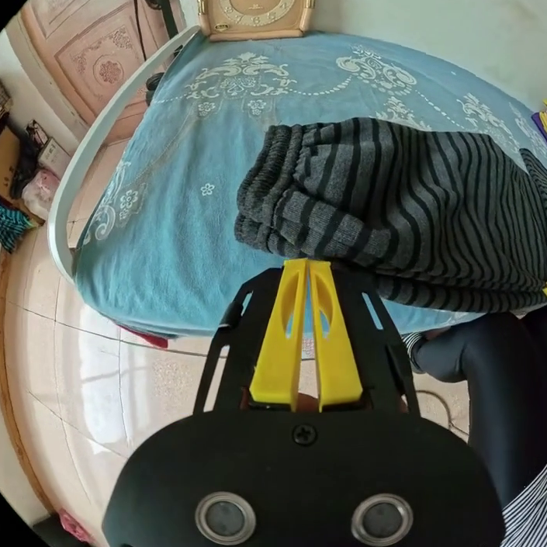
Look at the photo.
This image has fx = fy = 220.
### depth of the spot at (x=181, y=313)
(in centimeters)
Around 34cm.

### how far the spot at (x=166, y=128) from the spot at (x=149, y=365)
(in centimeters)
That's roughly 103cm.

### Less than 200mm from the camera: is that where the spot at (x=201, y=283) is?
no

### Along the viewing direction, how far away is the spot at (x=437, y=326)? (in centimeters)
Looks like 31cm.

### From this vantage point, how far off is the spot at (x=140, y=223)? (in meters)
Estimated at 0.37m.

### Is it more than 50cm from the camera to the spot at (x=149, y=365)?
yes

